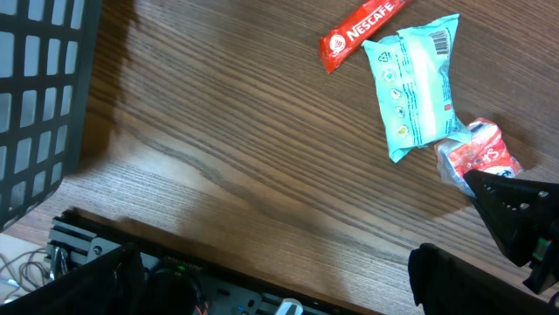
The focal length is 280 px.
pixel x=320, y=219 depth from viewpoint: 13.0 inches.
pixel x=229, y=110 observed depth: 11.7 inches.
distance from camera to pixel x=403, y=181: 12.5 inches.
